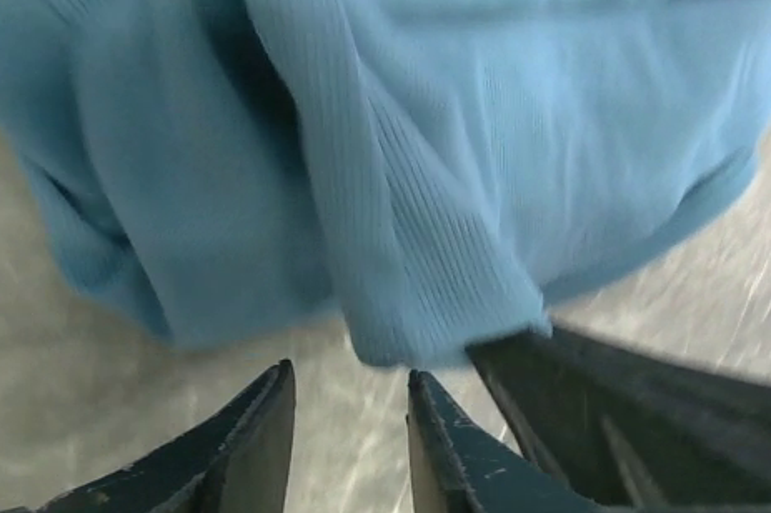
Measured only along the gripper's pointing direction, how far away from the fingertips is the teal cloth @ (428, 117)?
4.9 centimetres ahead.

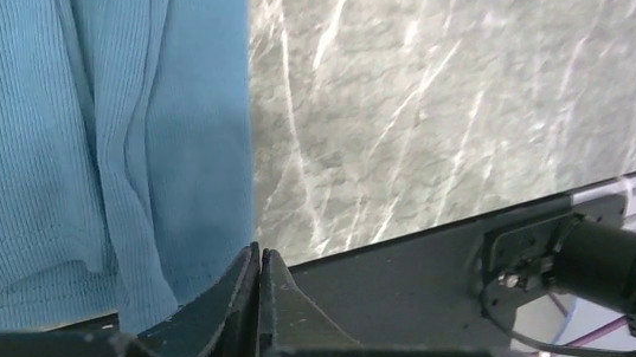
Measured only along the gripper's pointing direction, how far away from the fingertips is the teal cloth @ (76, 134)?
4.4 centimetres ahead.

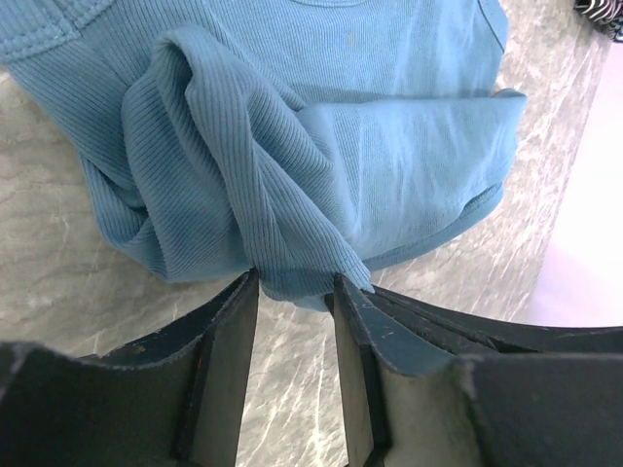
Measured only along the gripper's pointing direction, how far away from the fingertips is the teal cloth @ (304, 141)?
3.8 centimetres ahead.

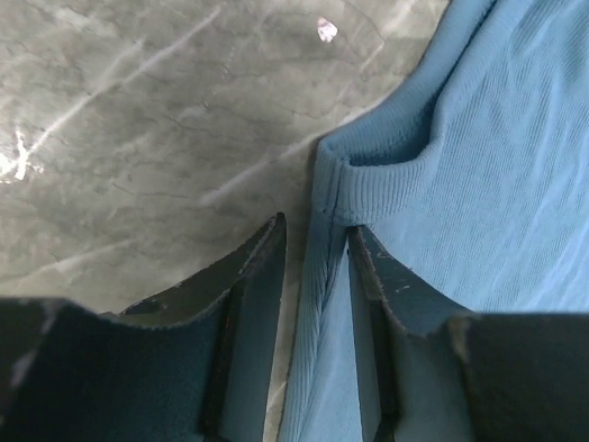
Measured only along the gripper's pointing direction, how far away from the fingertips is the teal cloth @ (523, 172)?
5.0 centimetres ahead.

